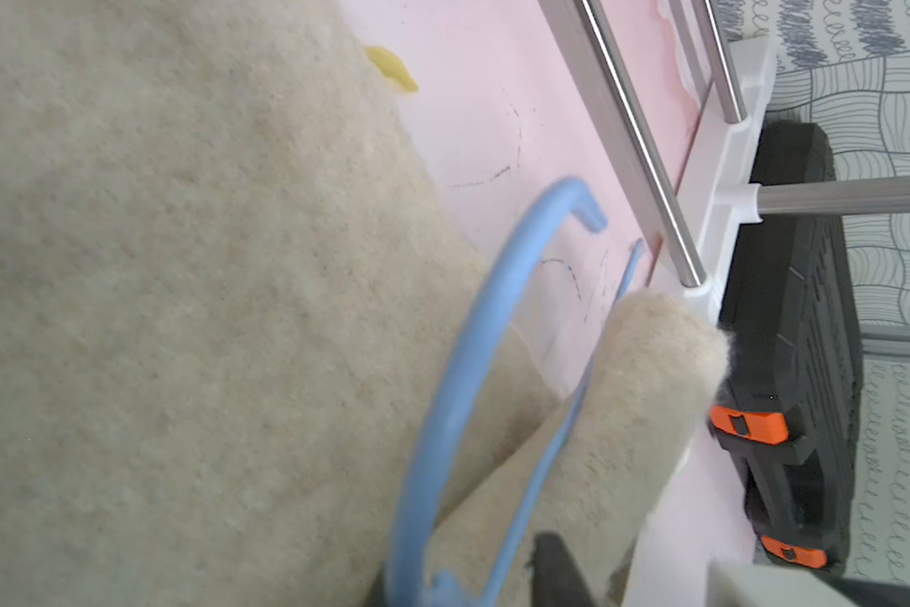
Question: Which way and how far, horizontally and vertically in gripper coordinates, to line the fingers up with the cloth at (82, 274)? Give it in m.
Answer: 0.079 to the left, 0.033 up

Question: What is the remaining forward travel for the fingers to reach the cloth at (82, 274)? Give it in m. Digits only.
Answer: 0.035

